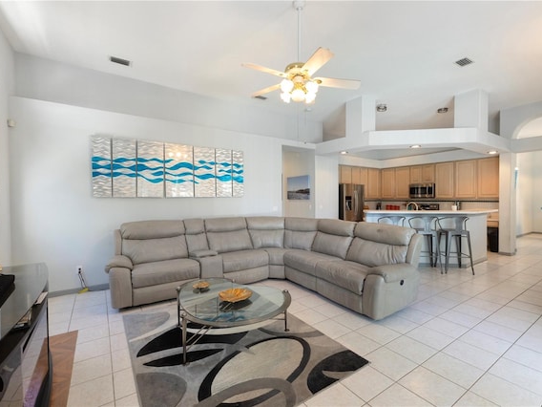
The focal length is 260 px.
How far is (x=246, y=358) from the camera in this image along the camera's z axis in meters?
2.23

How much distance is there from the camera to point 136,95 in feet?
14.8

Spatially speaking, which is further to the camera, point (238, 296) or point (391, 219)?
point (391, 219)

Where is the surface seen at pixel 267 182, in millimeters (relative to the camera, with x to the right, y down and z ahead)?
(-54, -467, 5632)

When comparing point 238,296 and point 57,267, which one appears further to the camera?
point 57,267

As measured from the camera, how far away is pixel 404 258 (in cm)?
311

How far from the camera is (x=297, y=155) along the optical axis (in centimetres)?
690

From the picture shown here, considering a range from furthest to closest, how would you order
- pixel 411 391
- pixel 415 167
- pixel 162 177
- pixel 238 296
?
pixel 415 167
pixel 162 177
pixel 238 296
pixel 411 391

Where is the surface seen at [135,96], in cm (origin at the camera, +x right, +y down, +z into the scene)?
(-225, -181, 449)

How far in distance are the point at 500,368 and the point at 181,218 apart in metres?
4.50

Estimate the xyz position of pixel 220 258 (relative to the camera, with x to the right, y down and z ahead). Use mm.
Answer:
(-721, 803, 3846)

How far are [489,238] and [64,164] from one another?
8.82 m

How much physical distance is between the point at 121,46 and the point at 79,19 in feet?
1.72

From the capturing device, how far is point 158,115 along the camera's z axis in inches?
185

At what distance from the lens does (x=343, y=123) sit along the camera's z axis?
21.5 ft

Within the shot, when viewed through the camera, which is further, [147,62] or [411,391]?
[147,62]

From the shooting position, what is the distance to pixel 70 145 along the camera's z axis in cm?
386

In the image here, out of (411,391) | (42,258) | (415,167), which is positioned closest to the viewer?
(411,391)

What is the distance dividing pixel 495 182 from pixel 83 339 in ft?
27.5

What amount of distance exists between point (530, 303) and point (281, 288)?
3230 millimetres

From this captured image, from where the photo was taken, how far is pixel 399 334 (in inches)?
99.7

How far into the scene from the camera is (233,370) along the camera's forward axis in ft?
6.86

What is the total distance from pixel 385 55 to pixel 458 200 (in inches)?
210
